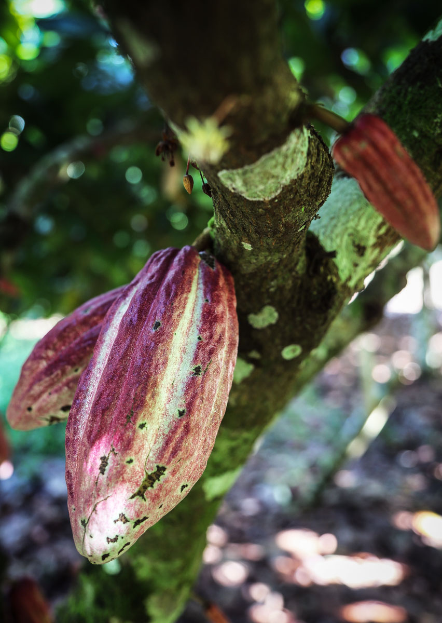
depth at the cacao pod located at (150, 401) = 37.0 cm
width of the cacao pod located at (150, 401) in scene = 8.0 cm
the cacao pod located at (150, 401) real-world length = 18.0 cm
